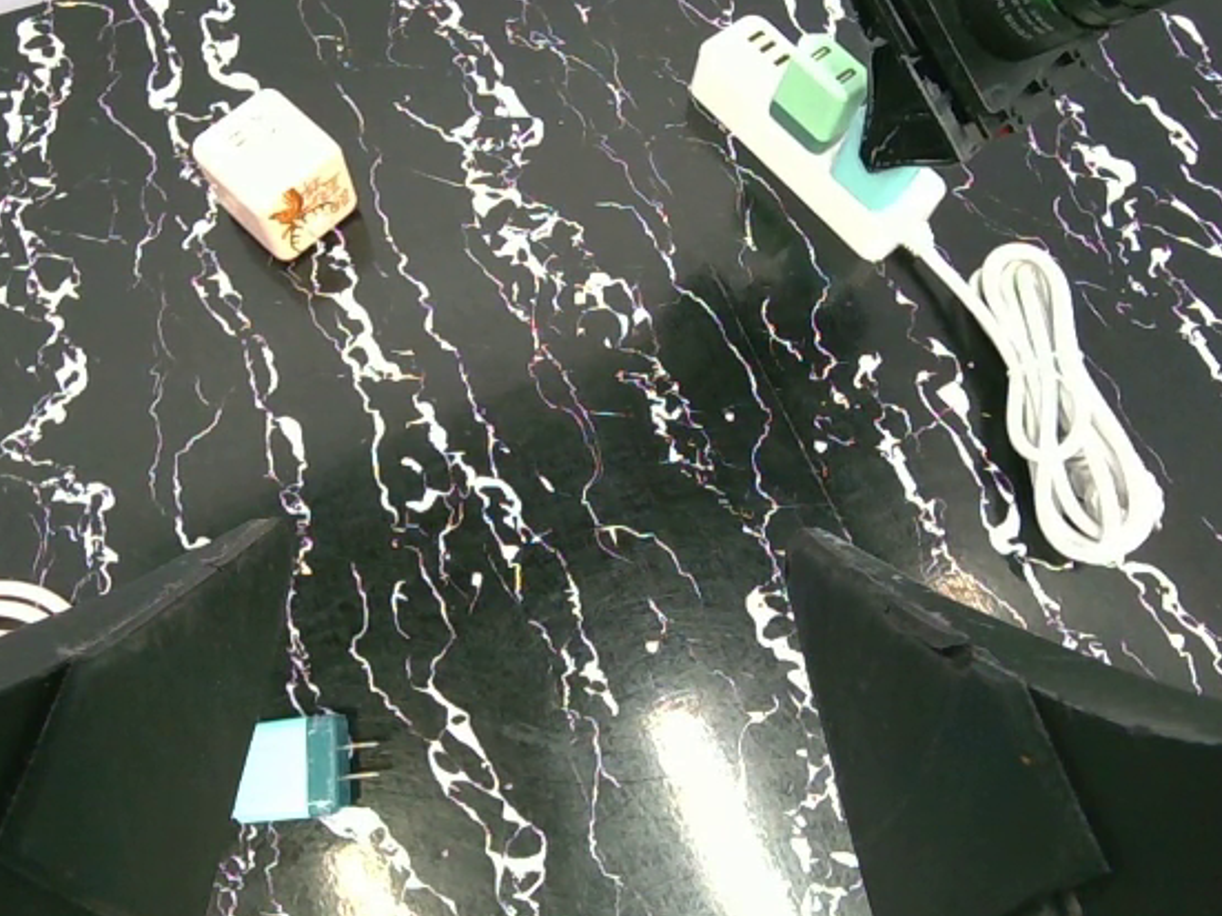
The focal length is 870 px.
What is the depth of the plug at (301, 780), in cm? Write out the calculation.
Physical size ≈ 4.1 cm
Edge pixels: (296, 717), (305, 816)
Size in pixels = sqrt((305 - 296)^2 + (816 - 717)^2) = 99 px
Distance = focal length * physical size / size in pixels = 870 * 4.1 / 99 = 36.0 cm
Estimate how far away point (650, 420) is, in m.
0.451
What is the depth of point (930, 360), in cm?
46.5
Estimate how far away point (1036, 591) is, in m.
0.424
